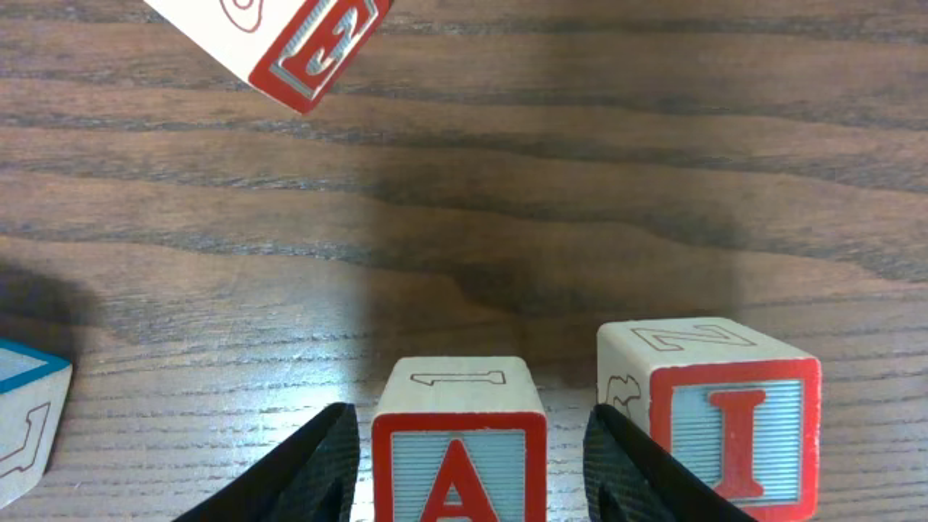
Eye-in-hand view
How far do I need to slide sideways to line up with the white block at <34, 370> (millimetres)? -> left 90
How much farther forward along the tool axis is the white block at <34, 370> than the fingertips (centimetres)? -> 0.7
